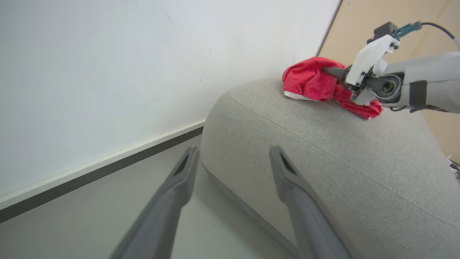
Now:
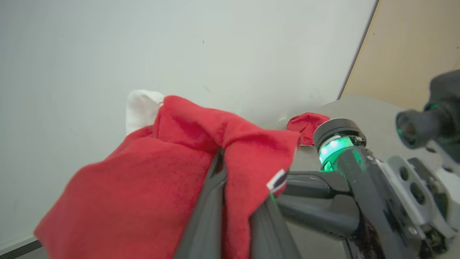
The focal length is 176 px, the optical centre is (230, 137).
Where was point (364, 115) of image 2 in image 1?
hidden
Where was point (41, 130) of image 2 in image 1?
out of view
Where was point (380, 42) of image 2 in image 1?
[356, 14]
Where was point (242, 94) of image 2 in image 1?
[217, 42]
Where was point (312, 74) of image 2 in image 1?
[292, 38]
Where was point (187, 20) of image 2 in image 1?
out of view
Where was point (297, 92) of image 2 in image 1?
[275, 57]
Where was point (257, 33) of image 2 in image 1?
out of view
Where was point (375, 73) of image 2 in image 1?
[347, 46]
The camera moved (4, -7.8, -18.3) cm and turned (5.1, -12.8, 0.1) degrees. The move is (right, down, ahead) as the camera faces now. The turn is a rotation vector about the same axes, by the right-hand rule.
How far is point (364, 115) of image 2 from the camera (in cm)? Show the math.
Match in image 1: hidden, so can't triangulate
Estimated depth ≈ 72.1 cm
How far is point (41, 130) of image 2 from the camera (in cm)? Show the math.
Match in image 1: out of view, so can't triangulate
Estimated depth ≈ 41.9 cm
